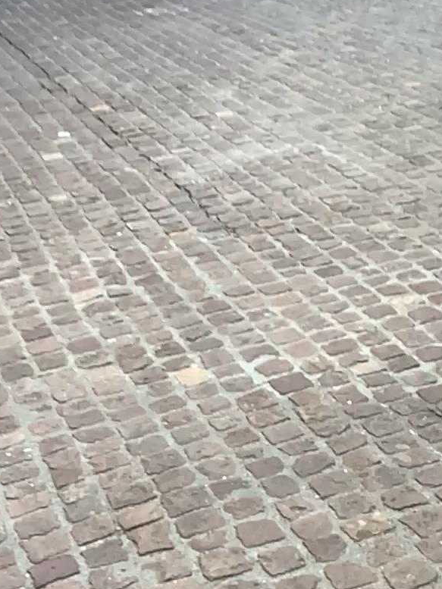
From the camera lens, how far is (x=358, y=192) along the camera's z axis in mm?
4773

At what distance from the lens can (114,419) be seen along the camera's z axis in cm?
324

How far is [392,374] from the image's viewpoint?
3264 mm

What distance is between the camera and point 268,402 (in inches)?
126

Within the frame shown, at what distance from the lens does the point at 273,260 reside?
13.8 feet

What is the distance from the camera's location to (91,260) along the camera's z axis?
4.42 metres

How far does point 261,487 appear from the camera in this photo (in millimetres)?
2800
